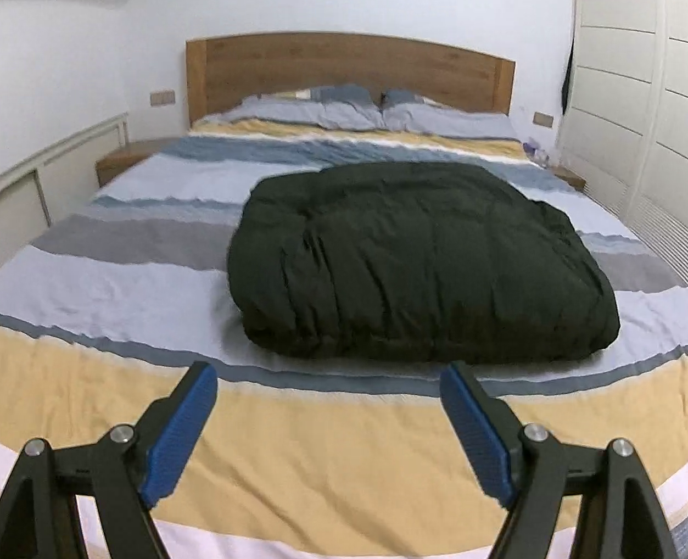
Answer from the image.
* **the spot at <85, 473> camera depth:** 0.053 m
* **depth at the spot at <358, 451>:** 0.285 m
* **the spot at <89, 165> depth estimate:** 1.336 m
